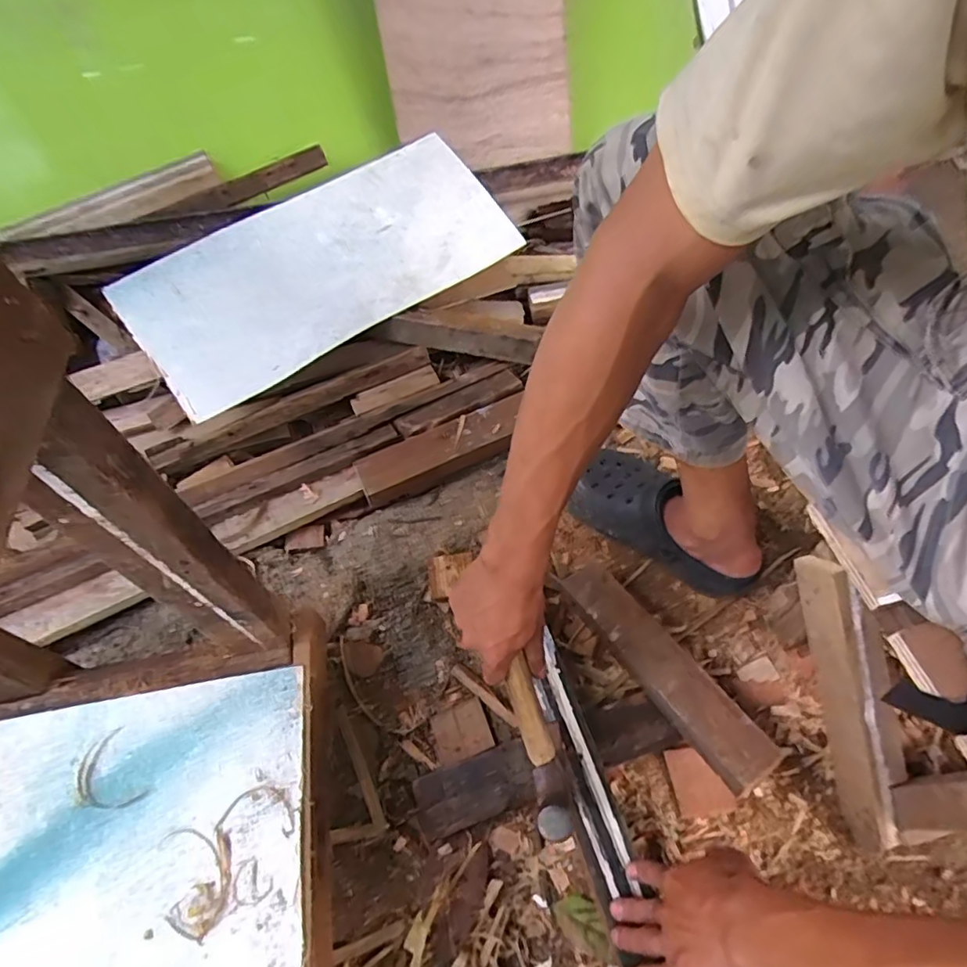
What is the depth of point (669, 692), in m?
0.604
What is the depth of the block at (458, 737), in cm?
65.9
